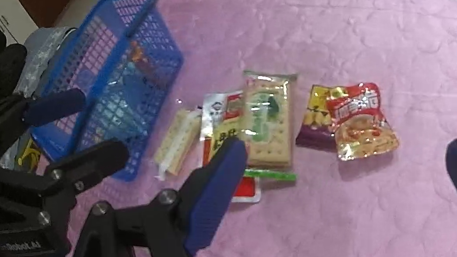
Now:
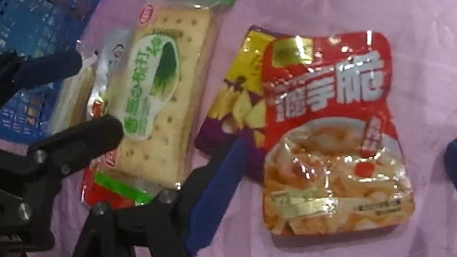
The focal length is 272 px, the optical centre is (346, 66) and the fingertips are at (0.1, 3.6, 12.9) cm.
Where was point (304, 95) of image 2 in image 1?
[347, 108]
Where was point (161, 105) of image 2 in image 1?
[274, 125]
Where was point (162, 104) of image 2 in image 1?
[275, 125]
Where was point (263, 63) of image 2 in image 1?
[326, 98]
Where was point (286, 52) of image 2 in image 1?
[336, 93]
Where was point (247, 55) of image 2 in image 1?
[316, 96]
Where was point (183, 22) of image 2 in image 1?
[275, 86]
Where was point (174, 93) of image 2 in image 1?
[280, 119]
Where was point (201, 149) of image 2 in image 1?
[298, 143]
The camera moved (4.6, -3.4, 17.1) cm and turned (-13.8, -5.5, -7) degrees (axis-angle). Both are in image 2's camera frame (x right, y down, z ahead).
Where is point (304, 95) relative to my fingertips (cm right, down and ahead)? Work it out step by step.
In image 1: (347, 108)
Lens distortion: small
Corrected for the turn = (347, 108) rotated by (13.8, 5.5, 7) degrees = (372, 44)
Disparity in x = 372 − 304 = 68 px
Pixels from centre = 372 − 346 = 26 px
Depth = (focal length × move right − pixels from centre × move ahead) / disparity = (272 × 4.6 − 26 × 17.1) / 68 = (1251.2 − 444.6) / 68 = 806.6 / 68 = 11.9 cm
Right of the camera = (x − centre x) × depth / focal length = (304 − 346) × 11.9 / 272 = -1.8 cm
Down from the camera = (y − centre y) × depth / focal length = (95 − 66) × 11.9 / 272 = 1.3 cm
From the fingertips = (right, down, depth) − fingertips = (-1.8, 1.3, 11.9) − (0.1, 3.6, 12.9) = (-1.9, -2.3, -1.0) cm
Between the fingers? no
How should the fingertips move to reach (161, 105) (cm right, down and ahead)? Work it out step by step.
In image 1: (274, 125)
Lens distortion: too large to triangulate
Depth ≈ 11.7 cm
Right of the camera ≈ -9.7 cm
Down from the camera ≈ 2.0 cm
From the fingertips = (right, down, depth) − fingertips = (-9.7, 2.0, 11.7) − (0.1, 3.6, 12.9) = (-9.8, -1.6, -1.2) cm
Between the fingers? no
